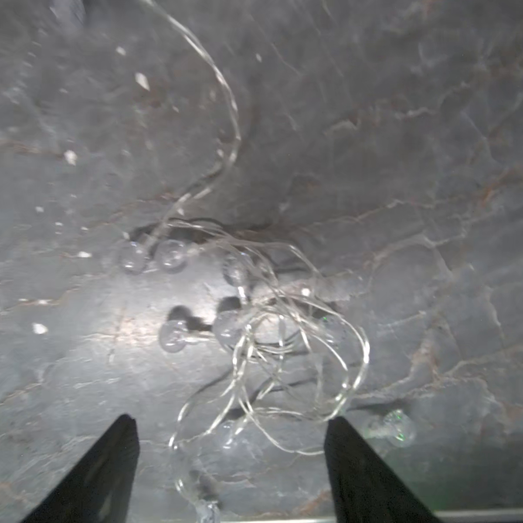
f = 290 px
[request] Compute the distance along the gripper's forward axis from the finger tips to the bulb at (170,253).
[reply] Approx. 8 centimeters
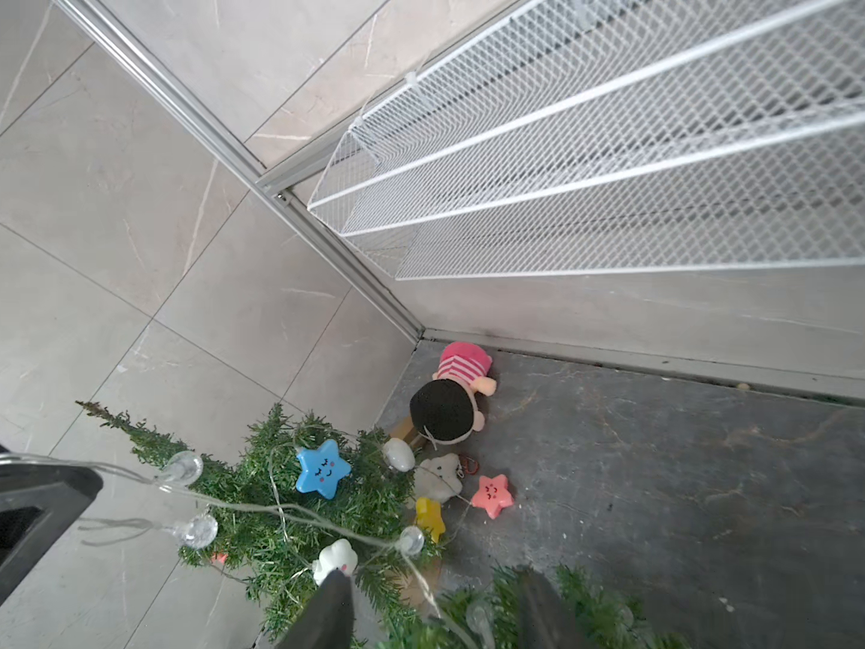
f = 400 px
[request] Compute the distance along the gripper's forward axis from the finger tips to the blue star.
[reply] Approx. 27 centimeters
